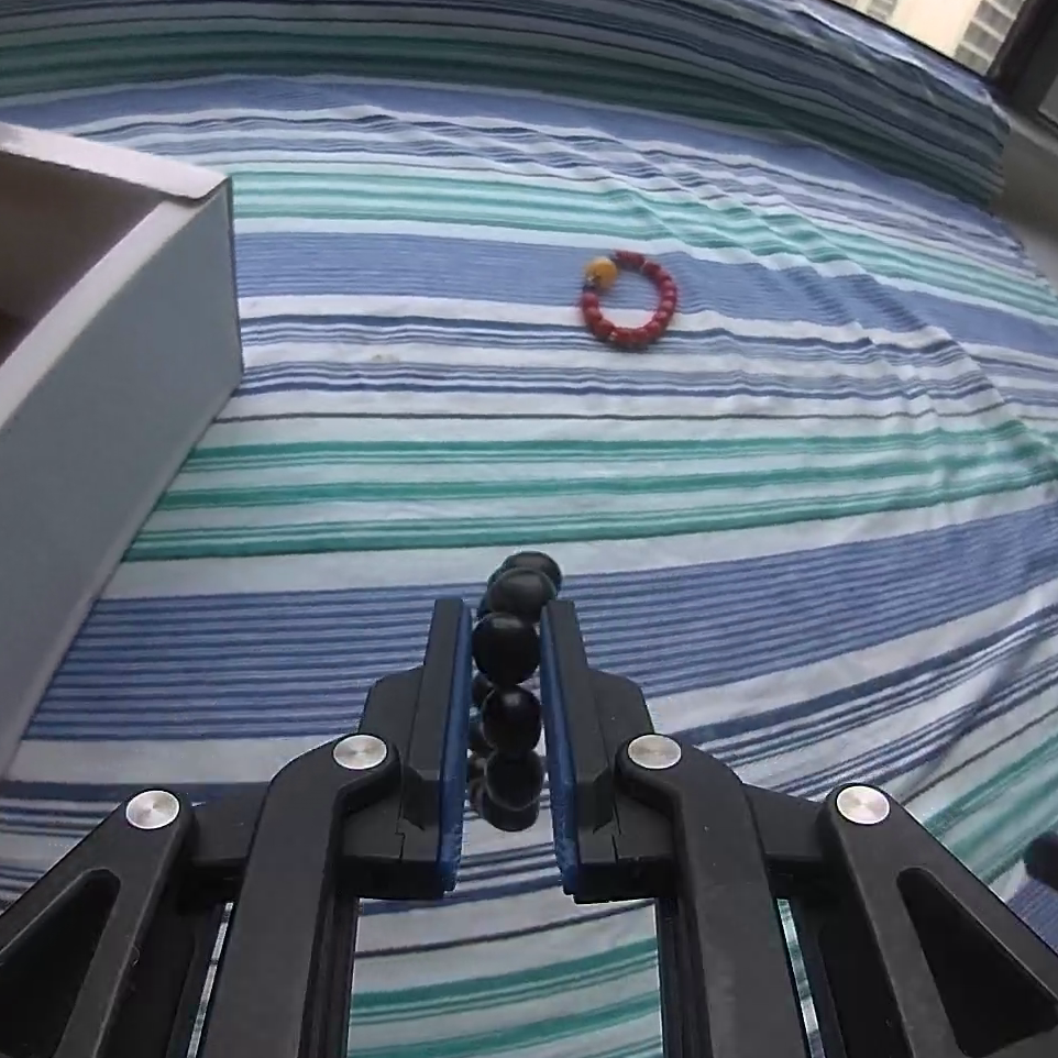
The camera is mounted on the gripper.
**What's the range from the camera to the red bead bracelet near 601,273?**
It's roughly 352 millimeters from the lens.

